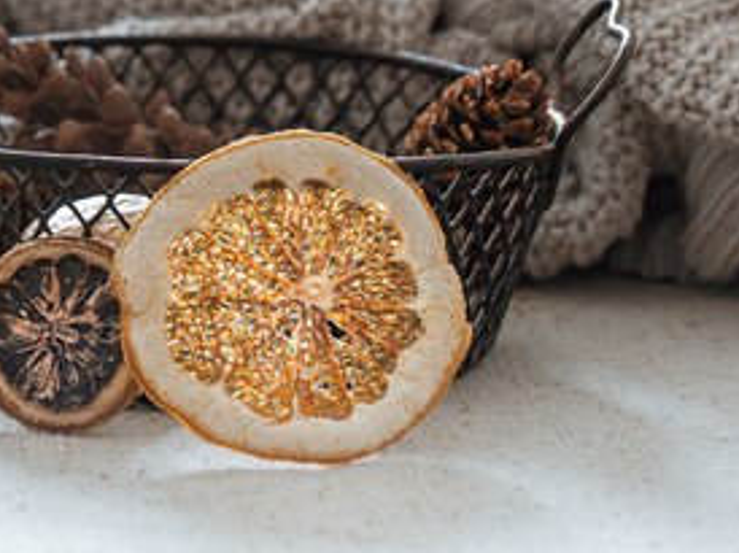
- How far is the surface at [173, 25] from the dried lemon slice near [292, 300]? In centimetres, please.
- 22.1 centimetres
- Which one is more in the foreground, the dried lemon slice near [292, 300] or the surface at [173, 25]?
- the dried lemon slice near [292, 300]
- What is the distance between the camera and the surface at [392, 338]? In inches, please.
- 34.7 inches
